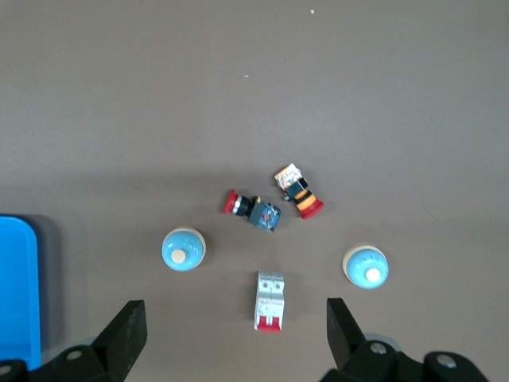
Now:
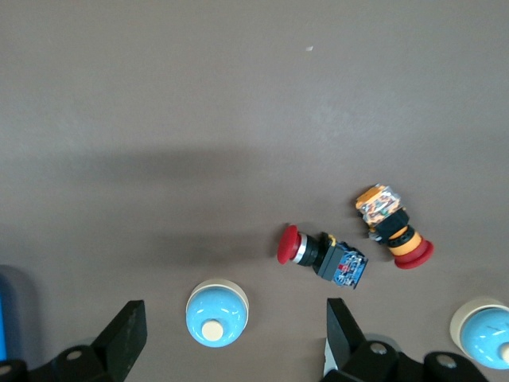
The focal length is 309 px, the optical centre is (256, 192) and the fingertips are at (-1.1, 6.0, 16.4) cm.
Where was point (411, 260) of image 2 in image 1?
[308, 212]
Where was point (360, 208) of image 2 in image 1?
[276, 178]
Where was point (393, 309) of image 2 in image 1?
[302, 249]
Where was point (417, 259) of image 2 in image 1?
[311, 211]
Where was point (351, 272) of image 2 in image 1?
[270, 220]
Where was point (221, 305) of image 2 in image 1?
[185, 242]
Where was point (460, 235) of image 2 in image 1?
[345, 199]
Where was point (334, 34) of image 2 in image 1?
[261, 67]
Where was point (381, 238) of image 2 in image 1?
[289, 198]
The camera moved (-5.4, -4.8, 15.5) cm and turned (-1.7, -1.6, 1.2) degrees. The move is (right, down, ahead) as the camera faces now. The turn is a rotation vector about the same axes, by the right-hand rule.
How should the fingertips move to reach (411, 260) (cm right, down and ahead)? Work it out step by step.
Match in image 1: (308, 212)
Lens distortion: small
Corrected for the turn = (308, 212) rotated by (1.7, 1.6, -1.2) degrees = (317, 202)
Shift in x = 317 - 411 = -94 px
Pixels from centre = 317 - 256 = 61 px
Depth = (focal length * move right - pixels from centre * move ahead) / shift = (309 * (-5.4) - 61 * 15.5) / (-94) = (-1668.6 - 945.5) / (-94) = -2614.1 / (-94) = 27.8 cm
Right of the camera ≈ 14.1 cm
Down from the camera ≈ 6.2 cm
Offset = (right, down, depth) - fingertips = (14.1, 6.2, 27.8) - (-1.1, 6.0, 16.4) = (15.2, 0.2, 11.4) cm
Would the fingertips close on that exact spot? no
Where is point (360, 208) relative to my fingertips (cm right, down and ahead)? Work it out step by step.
Match in image 1: (276, 178)
Lens distortion: small
Corrected for the turn = (276, 178) rotated by (1.7, 1.6, -1.2) degrees = (284, 168)
Shift in x = 284 - 360 = -76 px
Pixels from centre = 284 - 256 = 28 px
Depth = (focal length * move right - pixels from centre * move ahead) / shift = (309 * (-5.4) - 28 * 15.5) / (-76) = (-1668.6 - 434) / (-76) = -2102.6 / (-76) = 27.7 cm
Right of the camera = (x - centre x) * depth / focal length = (360 - 256) * 27.7 / 309 = 9.3 cm
Down from the camera = (y - centre y) * depth / focal length = (208 - 192) * 27.7 / 309 = 1.4 cm
Offset = (right, down, depth) - fingertips = (9.3, 1.4, 27.7) - (-1.1, 6.0, 16.4) = (10.4, -4.6, 11.3) cm
Would the fingertips close on that exact spot? no
